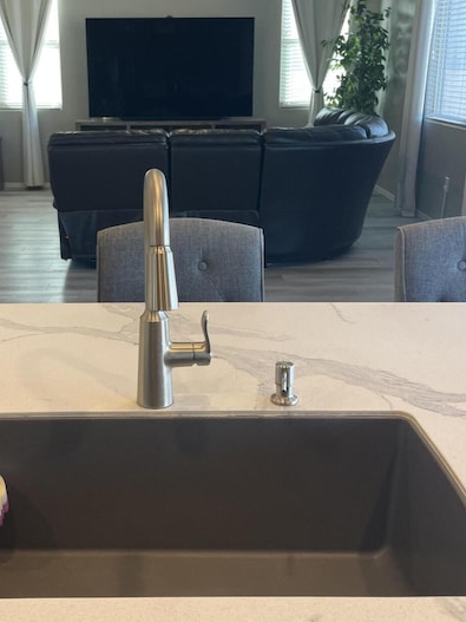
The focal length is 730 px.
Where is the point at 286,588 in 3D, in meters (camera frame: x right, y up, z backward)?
(0.07, -0.38, -1.02)

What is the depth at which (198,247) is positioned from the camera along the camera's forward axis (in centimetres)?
174

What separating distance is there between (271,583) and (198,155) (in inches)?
143

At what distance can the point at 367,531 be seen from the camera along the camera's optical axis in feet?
3.61

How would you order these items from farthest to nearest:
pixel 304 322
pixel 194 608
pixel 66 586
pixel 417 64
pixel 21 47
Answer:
1. pixel 21 47
2. pixel 417 64
3. pixel 304 322
4. pixel 66 586
5. pixel 194 608

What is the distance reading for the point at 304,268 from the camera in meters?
4.84

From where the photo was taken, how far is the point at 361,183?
15.7 feet

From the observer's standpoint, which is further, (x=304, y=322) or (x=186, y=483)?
(x=304, y=322)

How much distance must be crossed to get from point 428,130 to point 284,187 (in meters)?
2.22

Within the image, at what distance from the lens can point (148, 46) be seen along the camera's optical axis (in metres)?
7.50

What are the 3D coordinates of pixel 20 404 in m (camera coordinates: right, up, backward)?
(-0.31, -0.14, -1.06)

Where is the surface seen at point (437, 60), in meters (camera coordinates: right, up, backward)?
(1.67, 2.05, -6.07)

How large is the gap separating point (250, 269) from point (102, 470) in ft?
2.64

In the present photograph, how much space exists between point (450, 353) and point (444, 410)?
244 millimetres

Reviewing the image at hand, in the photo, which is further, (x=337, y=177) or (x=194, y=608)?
(x=337, y=177)

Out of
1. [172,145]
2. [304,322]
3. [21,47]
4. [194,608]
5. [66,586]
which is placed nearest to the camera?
[194,608]

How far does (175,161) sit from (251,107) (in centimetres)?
373

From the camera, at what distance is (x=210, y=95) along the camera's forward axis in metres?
7.71

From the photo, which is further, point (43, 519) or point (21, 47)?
point (21, 47)

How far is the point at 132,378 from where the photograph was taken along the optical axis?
3.82 feet

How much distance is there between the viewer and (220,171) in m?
4.47

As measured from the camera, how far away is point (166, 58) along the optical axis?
754 centimetres

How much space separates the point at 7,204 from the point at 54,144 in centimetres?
291
